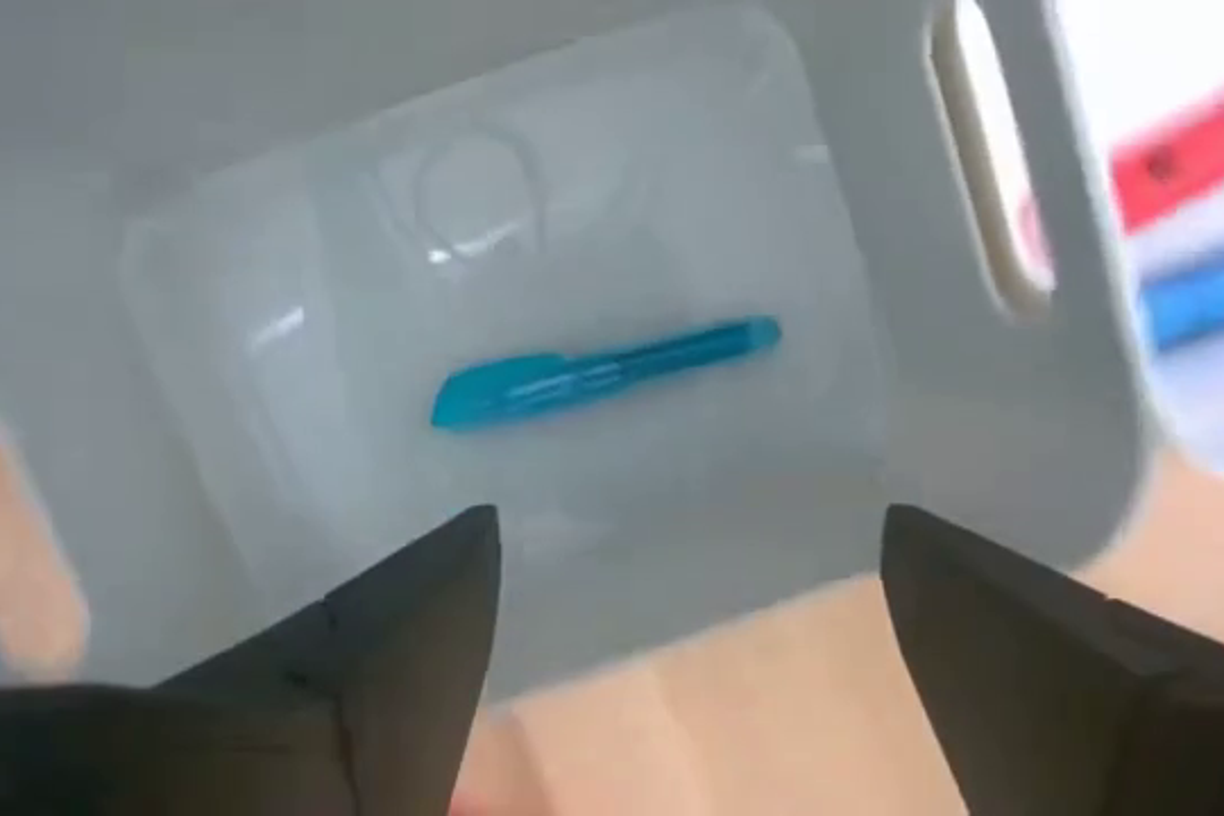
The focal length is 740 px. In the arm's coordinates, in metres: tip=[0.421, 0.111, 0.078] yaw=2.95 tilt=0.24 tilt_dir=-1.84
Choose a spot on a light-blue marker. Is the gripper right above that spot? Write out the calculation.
Light-blue marker: at (597, 372)
Where the gripper would land: (663, 444)
Error right in the picture ≈ -0.017 m
Error up in the picture ≈ 0.020 m
Picture right, in the arm's axes = (cos(yaw), sin(yaw)) = (cos(2.95), sin(2.95)) = (-0.982, 0.190)
Picture up, in the arm's axes = (-sin(yaw), cos(yaw)) = (-0.190, -0.982)
Move = error right × picture right + error up × picture up = -0.017 × (-0.982, 0.190) + 0.020 × (-0.190, -0.982) = (0.013, -0.023) m
Goal = tip + move = (0.421, 0.111) + (0.013, -0.023) = (0.434, 0.088) m
Distance to move = √(0.013² + (-0.023)²) = 0.026 m
Lined up (within 0.02 m)? 0.026 ≥ 0.02, so no
